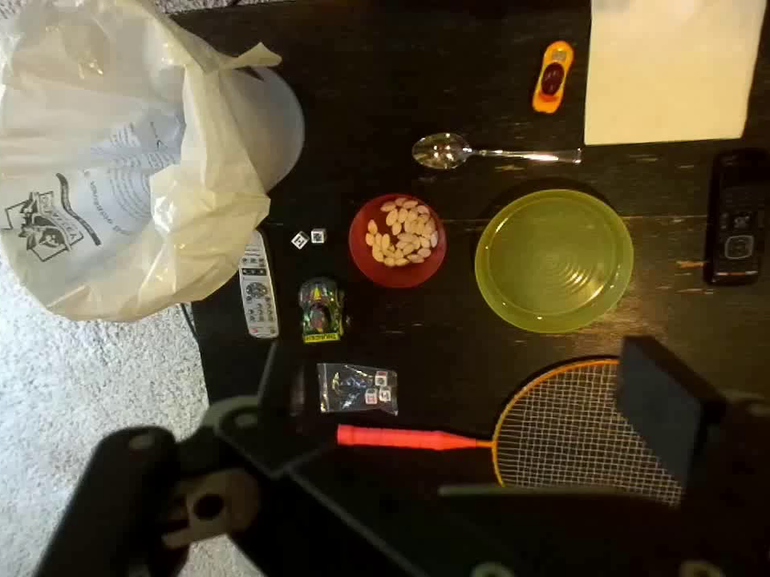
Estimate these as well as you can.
Query: how long is the black remote actually, not in the image
Result: around 15.6 cm
Query: What's the actual width across the green plate?
Result: around 18.7 cm
Query: Could you estimate how far the small red bowl is from the camera?
Result: around 78.9 cm
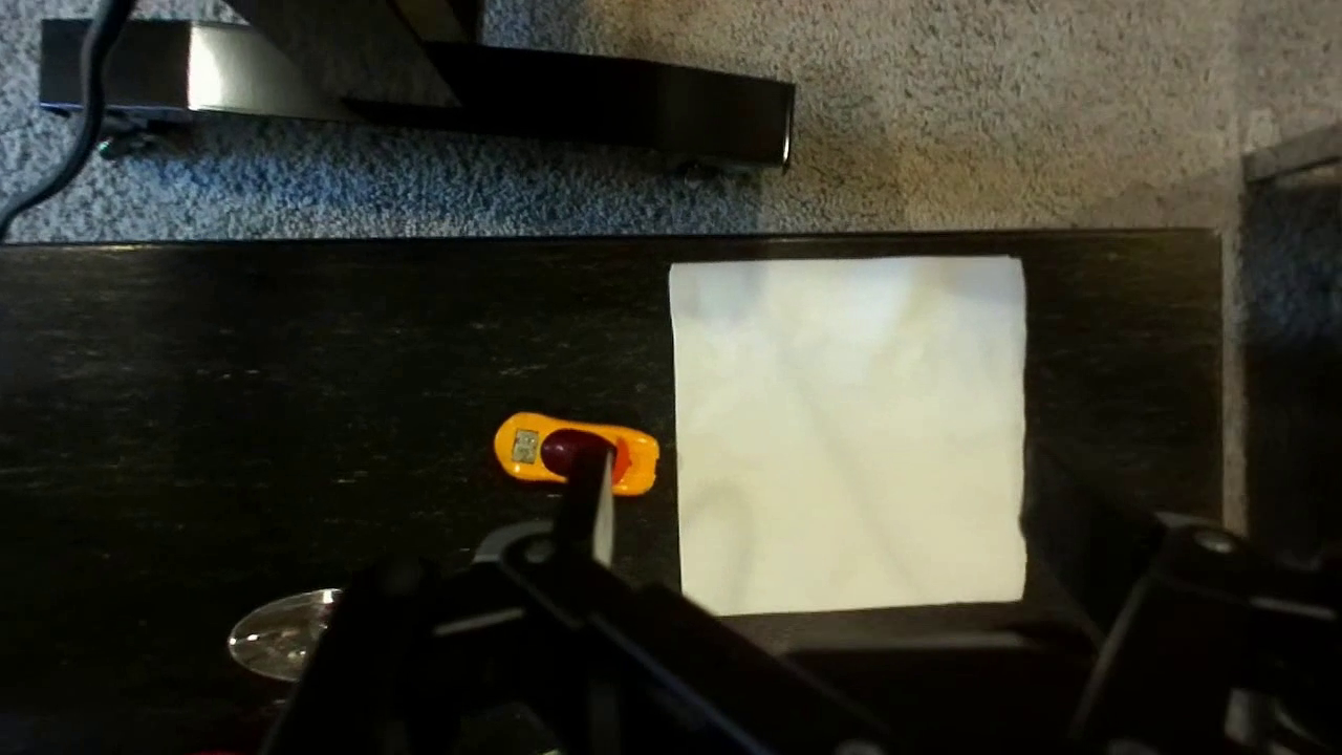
Query: What's the actual width across the white paper?
Result: around 16.5 cm
Query: Could you estimate how far the white paper is from the camera?
Result: around 35.9 cm
